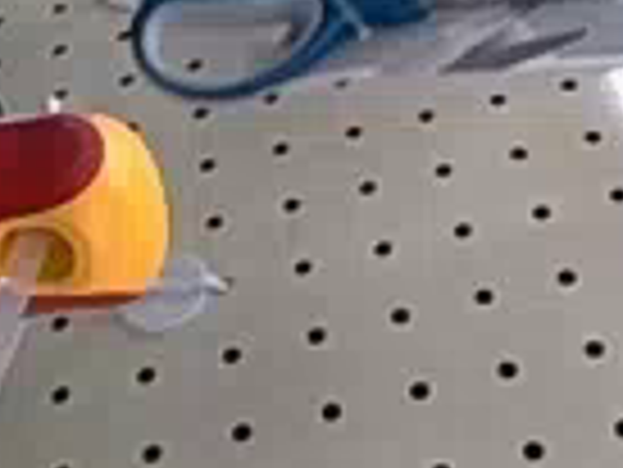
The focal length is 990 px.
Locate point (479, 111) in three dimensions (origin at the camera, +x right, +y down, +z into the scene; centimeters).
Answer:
(6.7, -4.8, 38.5)

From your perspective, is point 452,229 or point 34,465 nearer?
point 34,465

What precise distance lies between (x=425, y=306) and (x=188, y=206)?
0.333ft

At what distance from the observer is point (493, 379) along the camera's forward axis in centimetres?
31.5

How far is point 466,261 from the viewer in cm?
34.3

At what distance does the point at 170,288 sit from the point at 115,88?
0.113 m

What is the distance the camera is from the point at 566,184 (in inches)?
14.05

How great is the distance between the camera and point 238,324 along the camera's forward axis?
0.342 metres

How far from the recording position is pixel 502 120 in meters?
0.380

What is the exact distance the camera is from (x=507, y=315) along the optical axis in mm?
328

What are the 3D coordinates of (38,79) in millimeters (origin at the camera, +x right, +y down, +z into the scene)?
(-116, -66, 435)

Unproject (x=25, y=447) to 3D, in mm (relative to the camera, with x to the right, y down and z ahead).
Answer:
(-92, 69, 327)

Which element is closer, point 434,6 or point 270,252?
point 434,6

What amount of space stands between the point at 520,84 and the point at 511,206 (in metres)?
0.063

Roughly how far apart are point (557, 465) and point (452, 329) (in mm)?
58

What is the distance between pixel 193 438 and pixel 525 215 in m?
0.139

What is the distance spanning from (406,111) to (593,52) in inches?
4.78

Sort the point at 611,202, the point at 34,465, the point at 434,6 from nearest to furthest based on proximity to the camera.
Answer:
1. the point at 434,6
2. the point at 34,465
3. the point at 611,202

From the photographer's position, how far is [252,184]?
1.246ft

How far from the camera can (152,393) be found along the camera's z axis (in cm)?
33.2

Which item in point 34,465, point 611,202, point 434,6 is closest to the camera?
point 434,6

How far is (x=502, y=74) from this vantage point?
0.395 meters

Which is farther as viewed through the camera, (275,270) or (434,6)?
(275,270)
